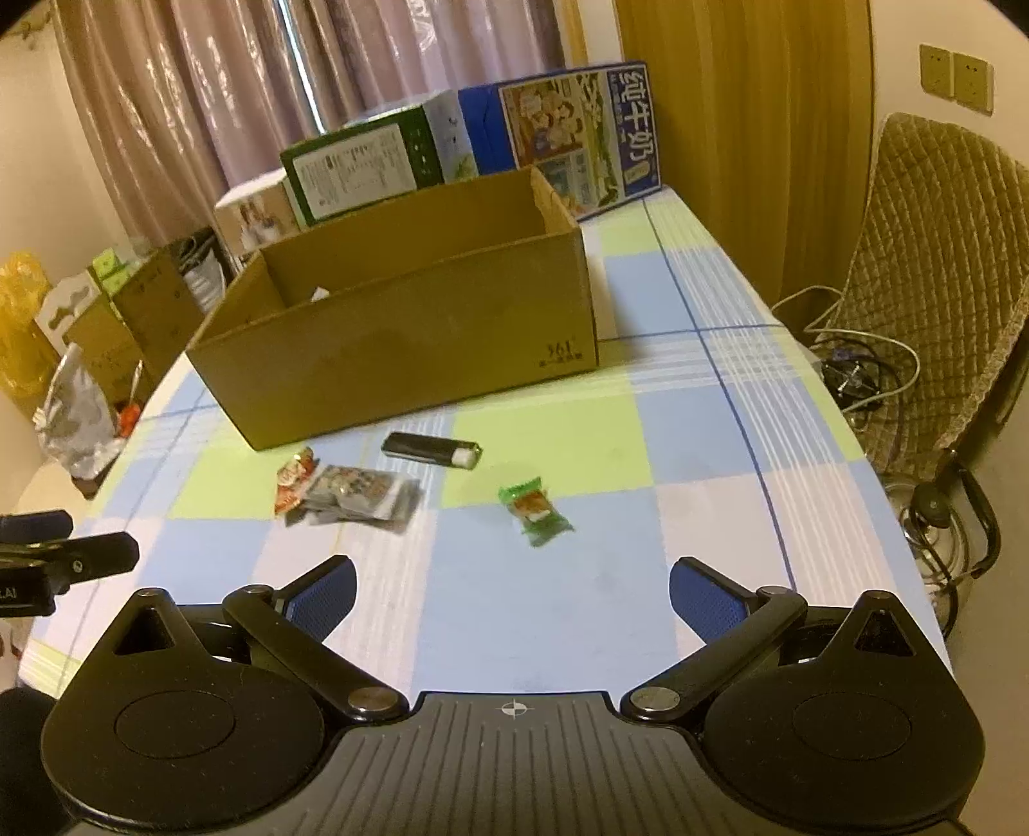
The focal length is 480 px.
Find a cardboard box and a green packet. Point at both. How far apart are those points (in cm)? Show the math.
Cardboard box: at (458, 291), depth ≈ 33.7 cm
Green packet: at (527, 500), depth ≈ 31.0 cm
Offset across the image ≈ 15.5 cm
Depth offset = 33.7 − 31.0 = 2.7 cm
Straight-line distance = √(offset across the image² + depth offset²) = √(15.5² + 2.7²) = 15.7 cm
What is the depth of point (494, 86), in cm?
45.5
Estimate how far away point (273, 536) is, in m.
0.346
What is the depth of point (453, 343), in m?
0.369
